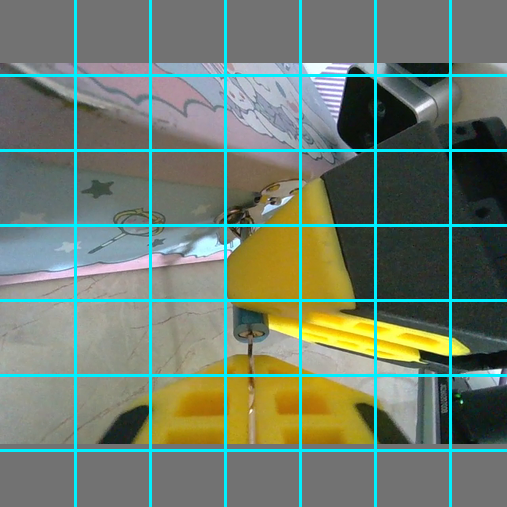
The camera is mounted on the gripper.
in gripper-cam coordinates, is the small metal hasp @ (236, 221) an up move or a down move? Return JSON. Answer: {"result": "up"}
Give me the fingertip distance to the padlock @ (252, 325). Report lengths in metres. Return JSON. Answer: {"result_m": 0.014}
